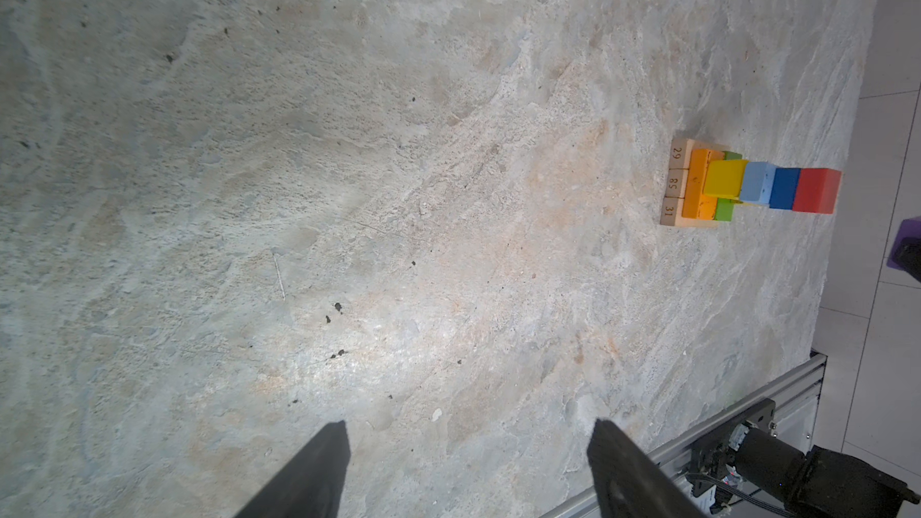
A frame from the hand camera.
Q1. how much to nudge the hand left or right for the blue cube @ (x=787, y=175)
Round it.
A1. 0.25 metres right, roughly.

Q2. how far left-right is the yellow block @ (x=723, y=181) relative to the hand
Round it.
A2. I'd say 0.22 metres right.

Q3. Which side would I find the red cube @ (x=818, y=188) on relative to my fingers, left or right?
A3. Right for the red cube @ (x=818, y=188).

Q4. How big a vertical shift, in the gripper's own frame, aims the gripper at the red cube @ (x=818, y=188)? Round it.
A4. I'd say 0.01 metres up.

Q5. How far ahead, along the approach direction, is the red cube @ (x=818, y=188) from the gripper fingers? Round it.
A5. Roughly 0.17 metres.

